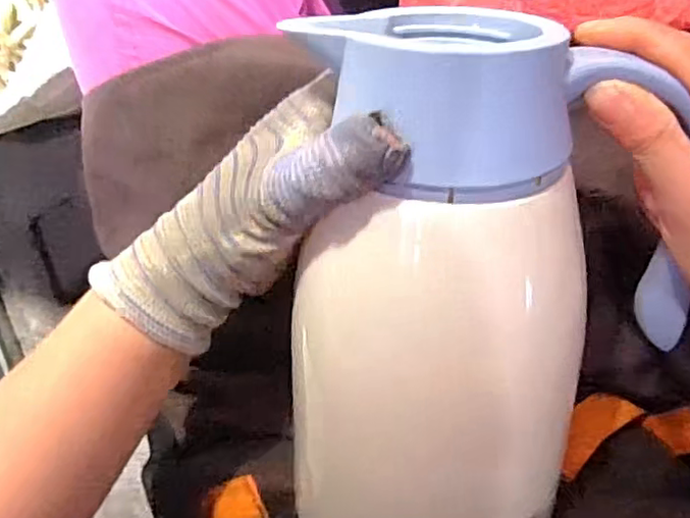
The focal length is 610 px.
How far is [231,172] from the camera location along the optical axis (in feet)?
0.800

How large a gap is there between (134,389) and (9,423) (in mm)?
44

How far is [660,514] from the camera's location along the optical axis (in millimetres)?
283

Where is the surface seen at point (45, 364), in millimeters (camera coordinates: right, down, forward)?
(-117, 39, 268)

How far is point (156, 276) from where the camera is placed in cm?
25.5

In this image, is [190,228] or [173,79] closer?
[190,228]

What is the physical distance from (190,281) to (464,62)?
140 millimetres

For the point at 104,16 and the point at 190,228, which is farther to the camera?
the point at 104,16

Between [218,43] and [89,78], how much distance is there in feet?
0.247

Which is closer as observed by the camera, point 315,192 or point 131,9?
point 315,192

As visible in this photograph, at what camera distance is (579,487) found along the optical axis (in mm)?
316

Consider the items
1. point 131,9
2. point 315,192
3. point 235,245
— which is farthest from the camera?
point 131,9

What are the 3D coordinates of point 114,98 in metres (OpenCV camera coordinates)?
(-0.115, -0.083, 0.318)

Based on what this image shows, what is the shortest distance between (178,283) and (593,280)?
0.233 metres

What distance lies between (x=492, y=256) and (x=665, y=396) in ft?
0.651

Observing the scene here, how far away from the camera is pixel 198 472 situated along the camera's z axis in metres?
0.407

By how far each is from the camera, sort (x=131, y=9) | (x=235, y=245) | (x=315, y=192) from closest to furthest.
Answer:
(x=315, y=192)
(x=235, y=245)
(x=131, y=9)

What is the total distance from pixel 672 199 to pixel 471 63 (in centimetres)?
9.6

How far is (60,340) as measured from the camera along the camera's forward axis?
271mm

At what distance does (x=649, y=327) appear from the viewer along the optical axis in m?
0.275

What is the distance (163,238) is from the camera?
257 millimetres

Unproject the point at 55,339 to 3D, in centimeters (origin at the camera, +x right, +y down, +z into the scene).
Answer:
(-11.5, 3.0, 27.2)

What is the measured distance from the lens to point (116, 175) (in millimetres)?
348
